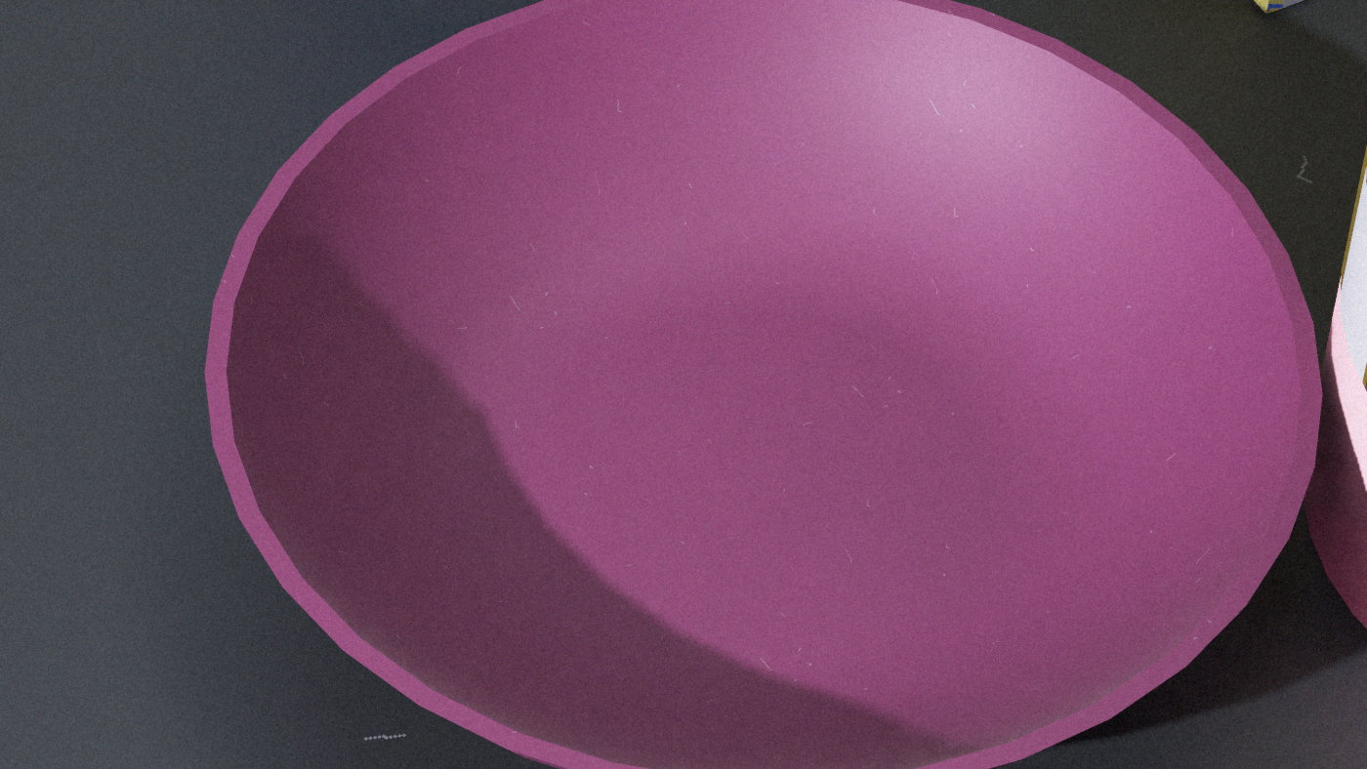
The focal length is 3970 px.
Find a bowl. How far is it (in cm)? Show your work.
Location: (764, 384)
Edge pixels: (206, 384), (1320, 384)
Size in the image = 1320 − 206 = 1114 px
Physical size ≈ 15.5 cm
Distance from the camera = focal length × physical size ÷ size in the image = 3970 × 15.5 ÷ 1114 = 55.2 cm
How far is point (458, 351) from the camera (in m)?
0.590
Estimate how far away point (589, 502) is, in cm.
57.6
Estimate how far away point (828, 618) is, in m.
0.562
